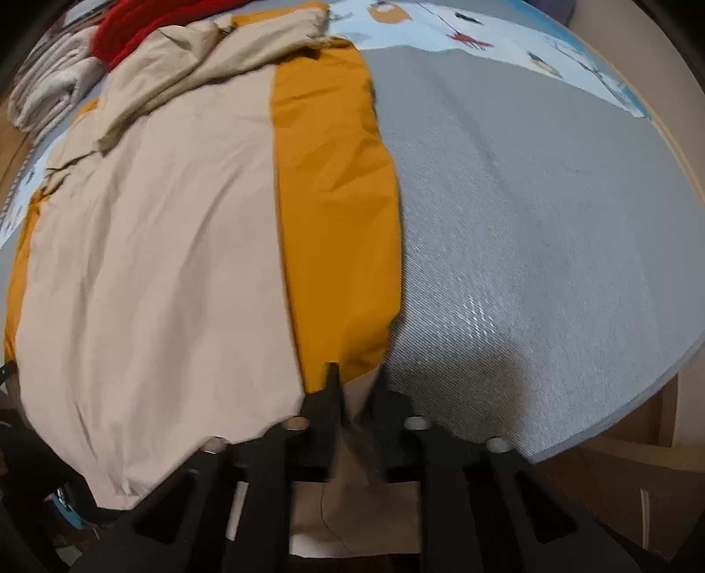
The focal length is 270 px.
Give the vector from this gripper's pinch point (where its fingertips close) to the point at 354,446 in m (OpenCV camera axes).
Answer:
(0.000, 0.025, -0.027)

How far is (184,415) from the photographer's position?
127 millimetres

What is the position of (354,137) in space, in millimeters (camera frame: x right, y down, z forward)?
(2, -105, 153)

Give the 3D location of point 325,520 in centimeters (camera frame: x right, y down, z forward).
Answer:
(-1.3, 10.4, 9.7)

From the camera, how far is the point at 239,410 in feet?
0.413

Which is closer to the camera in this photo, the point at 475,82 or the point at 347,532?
the point at 347,532

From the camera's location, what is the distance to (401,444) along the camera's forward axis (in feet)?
0.246

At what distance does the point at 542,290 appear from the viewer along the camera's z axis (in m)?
0.136

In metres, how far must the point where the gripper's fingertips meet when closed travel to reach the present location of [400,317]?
0.037

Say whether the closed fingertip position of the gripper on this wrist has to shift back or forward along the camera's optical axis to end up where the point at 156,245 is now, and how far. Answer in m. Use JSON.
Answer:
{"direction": "forward", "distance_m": 0.023}

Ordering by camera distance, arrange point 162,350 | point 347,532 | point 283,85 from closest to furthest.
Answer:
point 347,532 → point 162,350 → point 283,85

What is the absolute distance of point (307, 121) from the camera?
165 millimetres

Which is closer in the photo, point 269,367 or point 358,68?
point 269,367

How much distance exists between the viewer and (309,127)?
0.533 ft

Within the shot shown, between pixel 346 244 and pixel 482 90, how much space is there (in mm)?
224

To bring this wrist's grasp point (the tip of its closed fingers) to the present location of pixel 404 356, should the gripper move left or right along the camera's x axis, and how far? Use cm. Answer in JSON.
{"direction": "right", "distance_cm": 2.5}

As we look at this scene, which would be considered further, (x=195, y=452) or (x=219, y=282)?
(x=219, y=282)

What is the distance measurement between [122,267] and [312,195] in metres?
0.155

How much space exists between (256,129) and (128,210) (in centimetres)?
12.9

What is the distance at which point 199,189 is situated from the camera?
0.160 metres

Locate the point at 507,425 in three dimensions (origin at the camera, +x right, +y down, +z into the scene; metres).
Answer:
(0.084, 0.067, 0.118)

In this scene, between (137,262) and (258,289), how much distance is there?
0.108 m

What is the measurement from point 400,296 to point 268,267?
72mm

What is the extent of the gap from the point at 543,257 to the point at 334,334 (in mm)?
139

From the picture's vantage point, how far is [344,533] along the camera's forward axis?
0.093 metres

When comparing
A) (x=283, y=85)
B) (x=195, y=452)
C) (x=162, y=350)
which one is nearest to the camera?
(x=195, y=452)

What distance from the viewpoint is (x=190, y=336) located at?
137 millimetres
